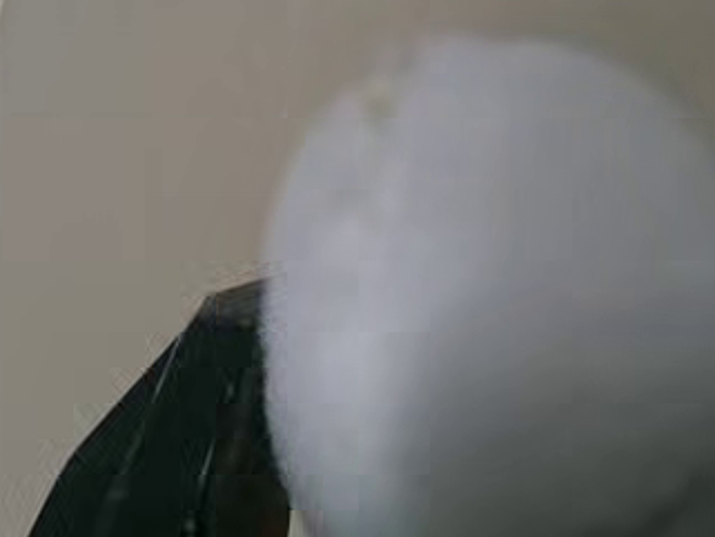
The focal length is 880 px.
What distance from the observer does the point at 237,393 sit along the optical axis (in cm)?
6.7

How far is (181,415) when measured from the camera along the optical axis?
6.7cm

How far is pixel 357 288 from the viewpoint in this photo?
61 millimetres

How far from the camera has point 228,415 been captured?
6.5 centimetres

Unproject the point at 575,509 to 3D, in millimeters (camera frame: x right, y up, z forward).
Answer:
(16, -18, 63)

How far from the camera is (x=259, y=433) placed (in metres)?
0.068

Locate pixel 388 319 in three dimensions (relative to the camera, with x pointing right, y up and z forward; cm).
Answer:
(0.2, -0.4, 6.1)

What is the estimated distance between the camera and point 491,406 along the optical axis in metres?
0.061

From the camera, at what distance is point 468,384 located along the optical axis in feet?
0.200

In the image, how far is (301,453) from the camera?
0.066 meters

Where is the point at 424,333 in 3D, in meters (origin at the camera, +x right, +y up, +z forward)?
(0.005, -0.004, 0.060)

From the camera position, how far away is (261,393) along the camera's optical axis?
6.8cm
